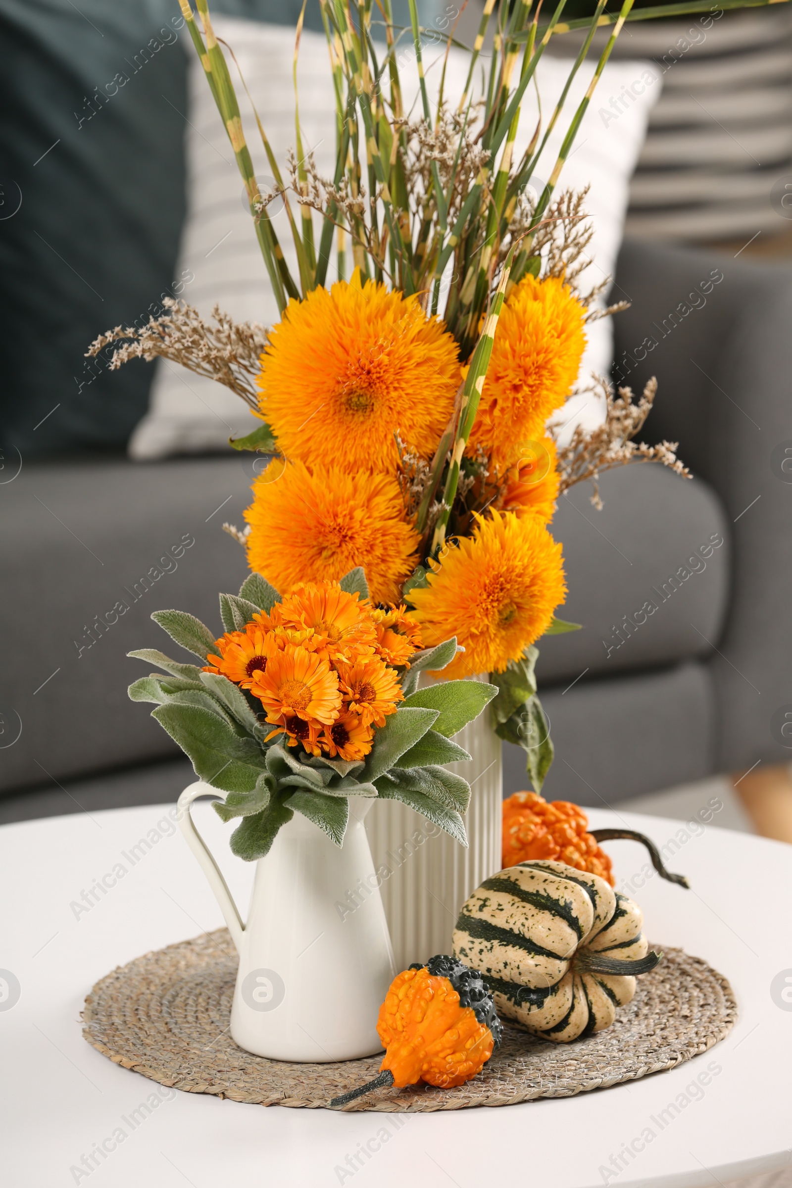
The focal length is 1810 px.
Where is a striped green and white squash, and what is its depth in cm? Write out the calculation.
Position in the image: (554, 947)
Edges: (468, 900), (634, 992)
Size in the image = √((634 − 468)² + (992 − 900)²) = 190 px
True size ≈ 11.1 cm
Distance from the camera = focal length × true size ÷ size in the image = 1810 × 11.1 ÷ 190 = 105.7 cm
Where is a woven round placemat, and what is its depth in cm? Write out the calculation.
Position in the image: (525, 1066)
Edges: (83, 1032), (715, 1042)
Size in the image = √((715 − 83)² + (1042 − 1032)²) = 632 px
True size ≈ 36.9 cm
Distance from the camera = focal length × true size ÷ size in the image = 1810 × 36.9 ÷ 632 = 105.7 cm
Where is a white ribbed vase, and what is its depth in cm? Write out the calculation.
Position in the image: (437, 856)
Edges: (397, 967), (484, 677)
Size in the image = √((484 − 397)² + (967 − 677)²) = 303 px
True size ≈ 18.8 cm
Distance from the camera = focal length × true size ÷ size in the image = 1810 × 18.8 ÷ 303 = 112.3 cm
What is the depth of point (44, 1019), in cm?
110.1
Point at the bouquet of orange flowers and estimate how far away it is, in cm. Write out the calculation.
Position in the image: (311, 707)
Edges: (129, 654), (468, 757)
Size in the image = √((468 − 129)² + (757 − 654)²) = 354 px
True size ≈ 19.1 cm
Distance from the camera = focal length × true size ÷ size in the image = 1810 × 19.1 ÷ 354 = 97.7 cm
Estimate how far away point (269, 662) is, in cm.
96.5
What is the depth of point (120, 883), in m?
1.315
